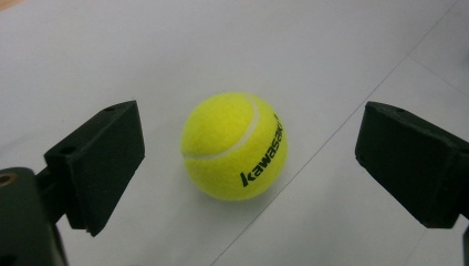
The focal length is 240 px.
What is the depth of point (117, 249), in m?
0.153
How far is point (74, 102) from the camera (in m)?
0.193
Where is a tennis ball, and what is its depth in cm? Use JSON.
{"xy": [233, 140], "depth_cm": 12.3}
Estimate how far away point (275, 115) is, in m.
0.141
